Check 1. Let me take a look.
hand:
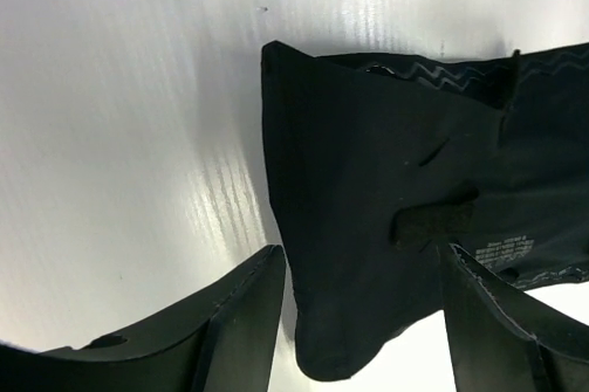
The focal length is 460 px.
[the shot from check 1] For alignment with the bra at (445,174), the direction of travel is right.
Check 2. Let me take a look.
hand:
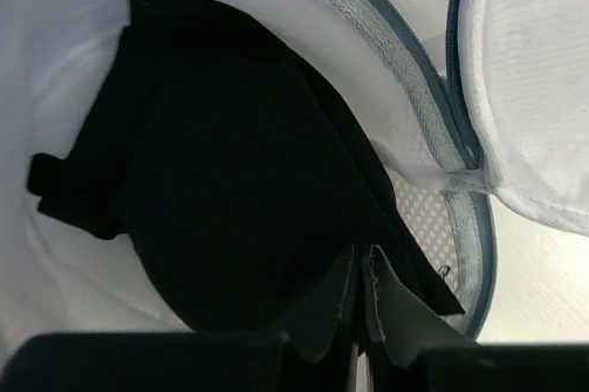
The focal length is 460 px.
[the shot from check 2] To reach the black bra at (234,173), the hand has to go left.
